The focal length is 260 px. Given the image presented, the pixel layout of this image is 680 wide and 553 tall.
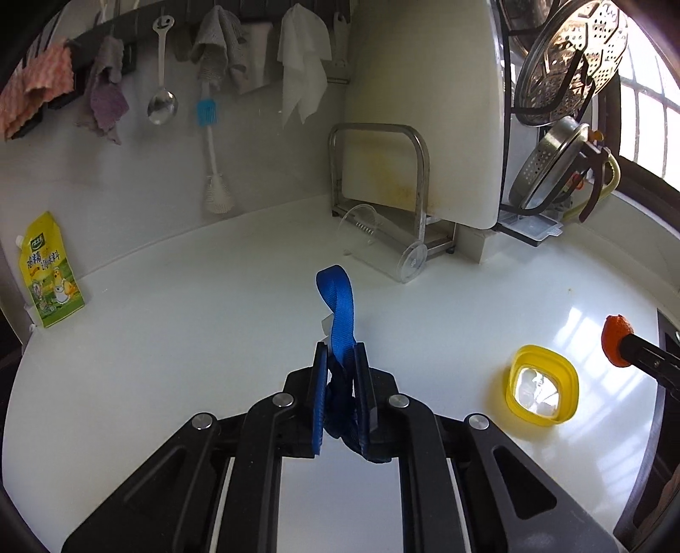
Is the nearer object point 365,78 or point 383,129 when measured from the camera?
point 383,129

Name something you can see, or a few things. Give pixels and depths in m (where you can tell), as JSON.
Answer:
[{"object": "blue webbing strap", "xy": [338, 306]}, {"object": "peel", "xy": [617, 340]}, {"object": "cutting-board rack", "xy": [421, 178], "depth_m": 0.255}, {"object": "clear plastic cup", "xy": [382, 243]}, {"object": "yellow lid", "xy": [541, 390], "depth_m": 0.160}, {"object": "yellow-green pouch", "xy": [49, 272]}]

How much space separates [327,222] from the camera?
0.449 metres

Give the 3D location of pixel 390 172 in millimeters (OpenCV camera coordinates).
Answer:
(64, -143, 306)

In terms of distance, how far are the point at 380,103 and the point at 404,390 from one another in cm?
34.7

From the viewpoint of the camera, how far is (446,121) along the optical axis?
217 millimetres

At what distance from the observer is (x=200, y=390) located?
0.182 meters

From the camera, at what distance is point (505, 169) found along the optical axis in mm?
261

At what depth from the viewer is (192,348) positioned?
0.220 metres

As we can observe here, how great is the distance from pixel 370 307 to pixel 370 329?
0.102 feet

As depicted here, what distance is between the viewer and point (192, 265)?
35.2 cm

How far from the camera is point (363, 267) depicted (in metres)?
0.324

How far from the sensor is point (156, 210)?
319 millimetres

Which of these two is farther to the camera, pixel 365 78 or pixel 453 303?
pixel 365 78

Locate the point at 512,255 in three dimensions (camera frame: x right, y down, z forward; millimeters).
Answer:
(268, -45, 339)

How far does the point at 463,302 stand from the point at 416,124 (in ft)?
0.684

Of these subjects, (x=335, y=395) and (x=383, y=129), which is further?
(x=383, y=129)

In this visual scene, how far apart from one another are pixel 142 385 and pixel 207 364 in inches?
2.96
